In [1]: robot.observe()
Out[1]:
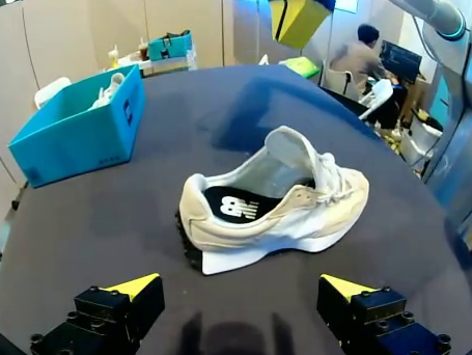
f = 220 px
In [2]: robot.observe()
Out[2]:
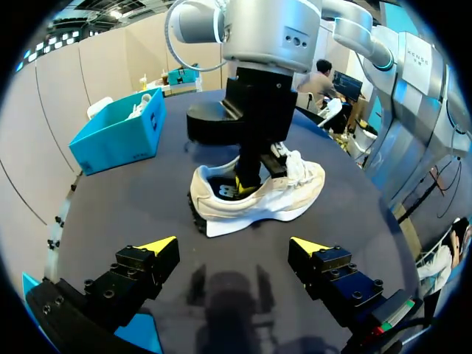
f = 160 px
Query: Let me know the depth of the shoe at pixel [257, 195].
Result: 22.1 cm.
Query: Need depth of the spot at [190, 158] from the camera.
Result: 41.7 cm.
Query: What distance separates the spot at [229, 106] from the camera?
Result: 16.2 cm.
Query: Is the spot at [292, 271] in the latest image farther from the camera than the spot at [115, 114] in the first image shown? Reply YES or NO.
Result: NO.
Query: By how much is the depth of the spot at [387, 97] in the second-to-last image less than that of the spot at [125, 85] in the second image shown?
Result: 81.4 cm.
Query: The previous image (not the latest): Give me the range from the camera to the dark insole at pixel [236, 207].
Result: 25.1 cm.
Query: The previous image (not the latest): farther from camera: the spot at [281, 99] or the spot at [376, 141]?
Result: The spot at [281, 99].
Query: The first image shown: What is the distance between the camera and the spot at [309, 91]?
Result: 72.2 cm.
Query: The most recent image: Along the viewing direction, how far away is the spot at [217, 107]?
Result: 16.7 cm.
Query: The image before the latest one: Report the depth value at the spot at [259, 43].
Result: 189.4 cm.
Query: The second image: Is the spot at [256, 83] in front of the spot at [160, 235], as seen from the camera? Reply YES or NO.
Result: YES.
